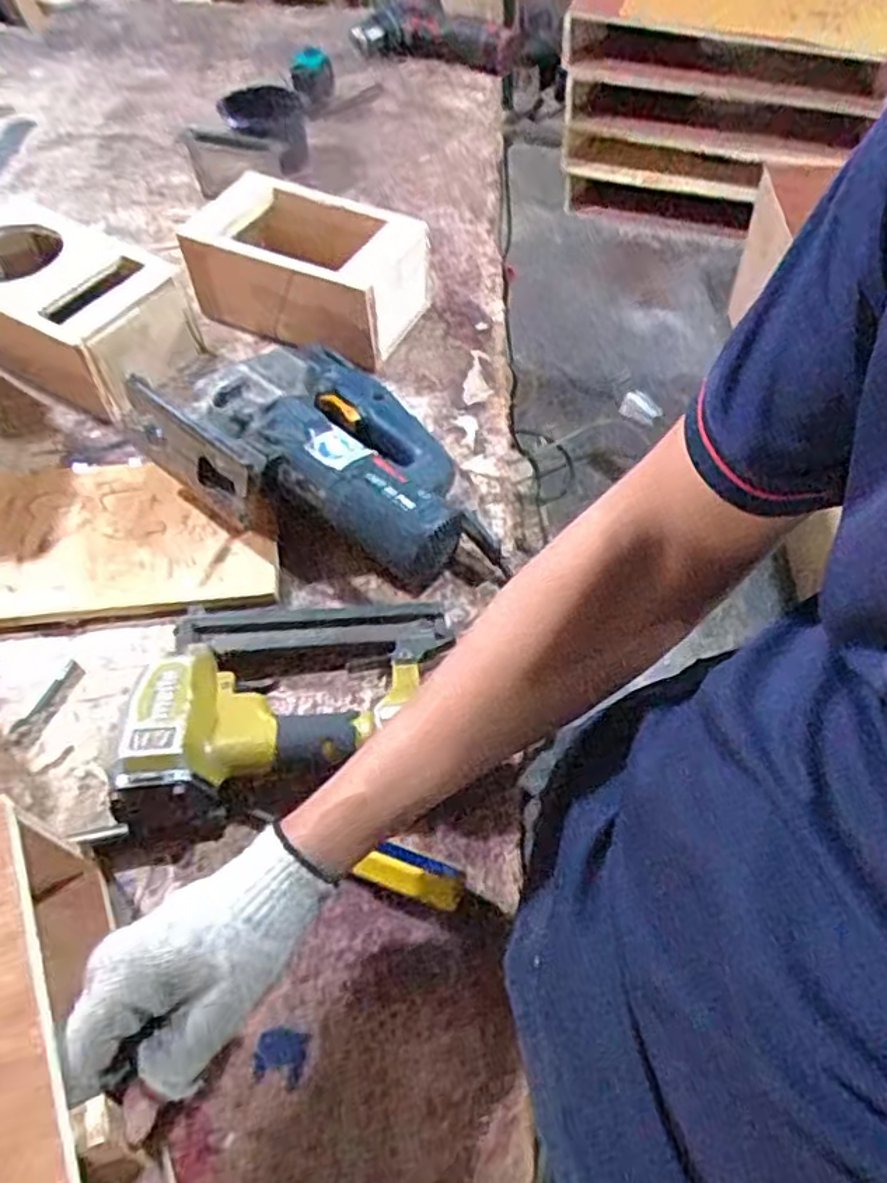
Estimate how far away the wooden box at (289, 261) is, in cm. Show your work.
Opposite edges: (176, 229), (429, 304)
True size ≈ 25.5 cm
Size in the image = √((429 − 176)² + (304 − 229)²) = 264 px
Focal length ≈ 800 px
Distance = focal length × true size ÷ size in the image = 800 × 25.5 ÷ 264 = 77.3 cm
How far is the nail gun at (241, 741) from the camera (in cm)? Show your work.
Opposite edges: (107, 775), (446, 613)
True size ≈ 24.7 cm
Size in the image = √((446 − 107)² + (775 − 613)²) = 376 px
Distance = focal length × true size ÷ size in the image = 800 × 24.7 ÷ 376 = 52.6 cm
